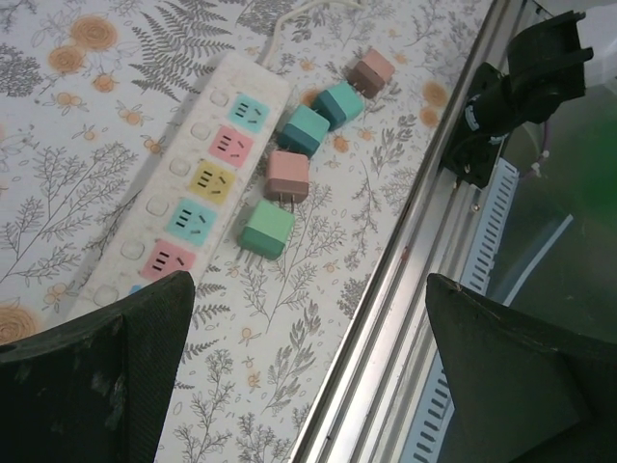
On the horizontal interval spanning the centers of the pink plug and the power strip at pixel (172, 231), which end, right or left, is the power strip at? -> left
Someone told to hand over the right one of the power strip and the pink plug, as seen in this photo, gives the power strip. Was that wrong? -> yes
